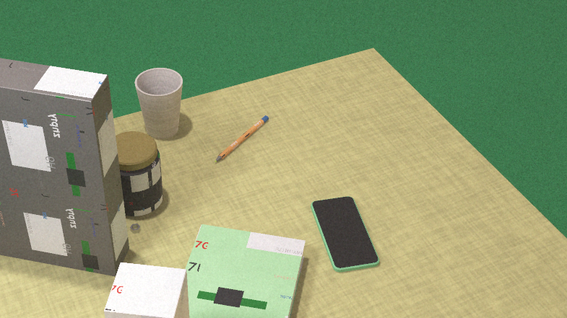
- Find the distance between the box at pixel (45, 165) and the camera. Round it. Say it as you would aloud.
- four feet
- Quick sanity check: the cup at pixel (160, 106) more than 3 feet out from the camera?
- yes
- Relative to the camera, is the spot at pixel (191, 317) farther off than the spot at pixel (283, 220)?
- no
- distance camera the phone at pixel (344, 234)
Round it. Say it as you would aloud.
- four feet
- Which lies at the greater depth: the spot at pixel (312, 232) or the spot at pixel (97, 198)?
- the spot at pixel (312, 232)
